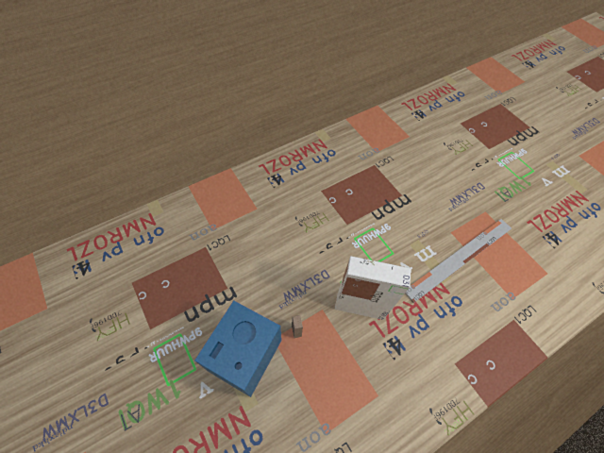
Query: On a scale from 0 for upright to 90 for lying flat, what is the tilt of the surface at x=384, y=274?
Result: 90 degrees
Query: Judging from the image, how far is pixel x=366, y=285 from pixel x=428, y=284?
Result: 0.162 m
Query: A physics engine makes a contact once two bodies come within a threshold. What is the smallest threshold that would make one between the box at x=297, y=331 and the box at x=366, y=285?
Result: 0.056 m
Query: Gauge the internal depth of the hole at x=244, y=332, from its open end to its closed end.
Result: 0.006 m
